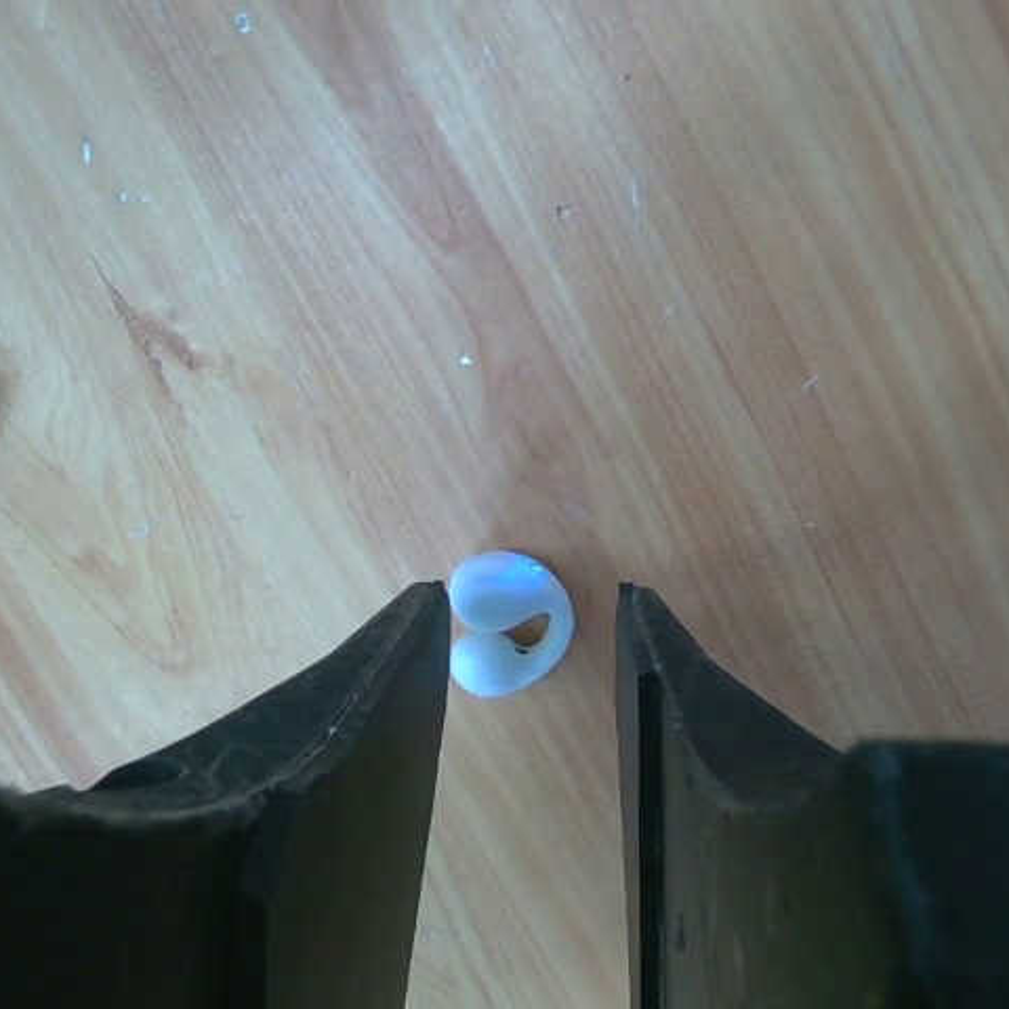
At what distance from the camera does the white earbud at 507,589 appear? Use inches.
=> 6.5 in.
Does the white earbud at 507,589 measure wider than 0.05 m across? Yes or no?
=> No.
